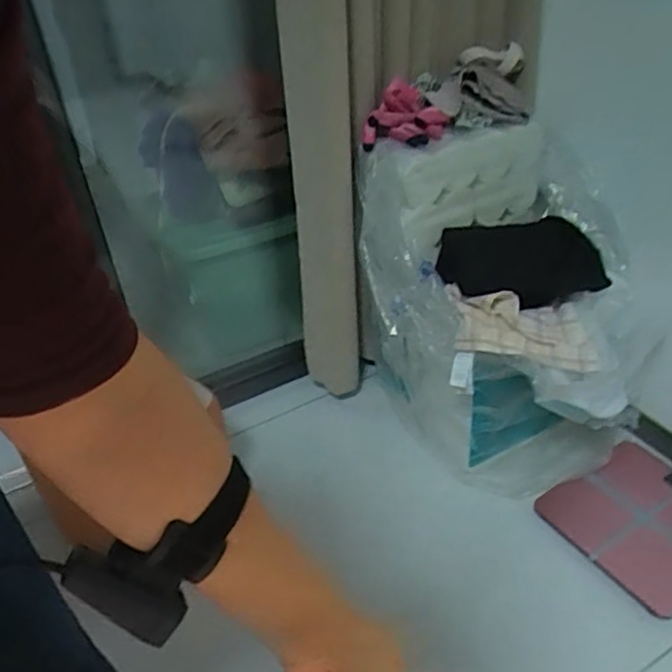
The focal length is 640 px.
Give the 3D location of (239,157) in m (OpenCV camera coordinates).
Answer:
(-0.206, -0.380, 1.358)

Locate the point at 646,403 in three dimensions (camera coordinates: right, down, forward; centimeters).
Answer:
(57.5, 12.4, 118.2)

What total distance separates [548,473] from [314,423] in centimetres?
55.0

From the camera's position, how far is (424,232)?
3.813 ft

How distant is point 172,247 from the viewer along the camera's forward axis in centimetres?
159.5

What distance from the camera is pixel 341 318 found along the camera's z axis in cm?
137.8

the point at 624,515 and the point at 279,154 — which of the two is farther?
the point at 279,154

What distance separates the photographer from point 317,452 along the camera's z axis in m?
1.517

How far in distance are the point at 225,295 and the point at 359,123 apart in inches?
22.74

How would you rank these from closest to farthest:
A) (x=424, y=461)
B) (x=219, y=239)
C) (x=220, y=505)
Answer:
(x=220, y=505), (x=424, y=461), (x=219, y=239)

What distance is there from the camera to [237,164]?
1.368 metres

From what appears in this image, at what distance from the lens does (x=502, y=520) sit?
1204mm

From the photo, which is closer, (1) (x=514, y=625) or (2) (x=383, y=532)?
(1) (x=514, y=625)

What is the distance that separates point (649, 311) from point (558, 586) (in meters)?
0.507

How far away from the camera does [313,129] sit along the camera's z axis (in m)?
1.120

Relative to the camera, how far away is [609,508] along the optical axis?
44.41 inches

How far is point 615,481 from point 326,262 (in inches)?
27.72

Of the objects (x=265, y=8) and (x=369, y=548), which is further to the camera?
(x=369, y=548)

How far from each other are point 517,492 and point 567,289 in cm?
39.1

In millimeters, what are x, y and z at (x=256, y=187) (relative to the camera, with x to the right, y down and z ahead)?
(-169, -316, 1354)

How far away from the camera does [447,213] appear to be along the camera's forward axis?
1156mm

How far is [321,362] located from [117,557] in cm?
111.8

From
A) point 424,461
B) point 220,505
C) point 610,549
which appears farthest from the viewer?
point 424,461
